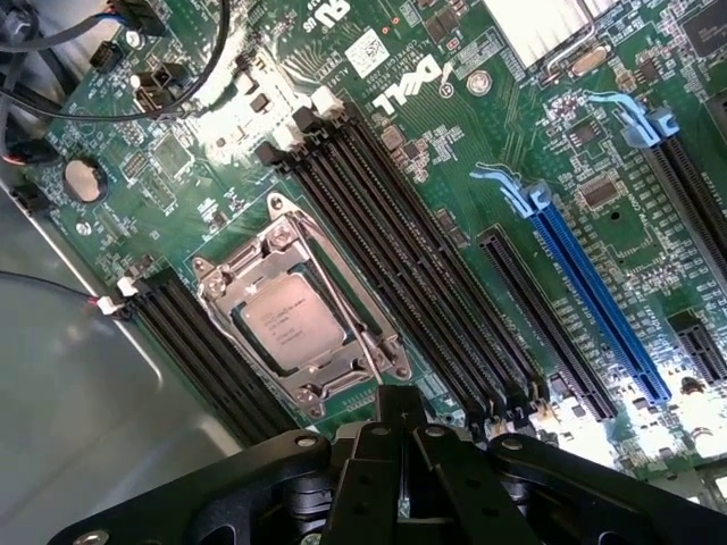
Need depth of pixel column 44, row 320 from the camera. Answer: 21.5cm
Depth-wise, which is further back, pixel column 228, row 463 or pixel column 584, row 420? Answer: pixel column 584, row 420
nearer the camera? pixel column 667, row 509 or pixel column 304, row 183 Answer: pixel column 667, row 509
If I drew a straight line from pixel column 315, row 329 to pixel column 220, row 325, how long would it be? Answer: 5.5cm
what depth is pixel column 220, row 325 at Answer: 22.7cm
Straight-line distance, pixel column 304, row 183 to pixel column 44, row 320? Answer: 14.7cm
